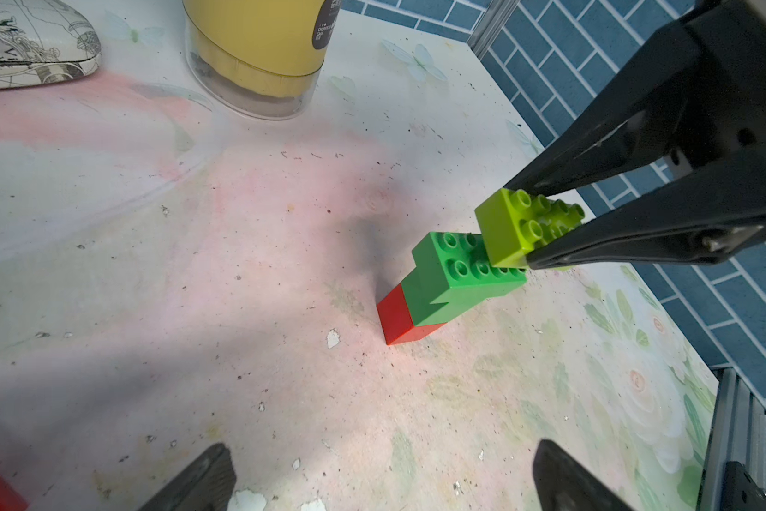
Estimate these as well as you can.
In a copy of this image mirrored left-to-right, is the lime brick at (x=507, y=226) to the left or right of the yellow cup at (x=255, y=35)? left
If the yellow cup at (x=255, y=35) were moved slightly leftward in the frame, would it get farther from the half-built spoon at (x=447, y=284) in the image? yes
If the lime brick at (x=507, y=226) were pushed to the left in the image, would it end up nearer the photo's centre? yes
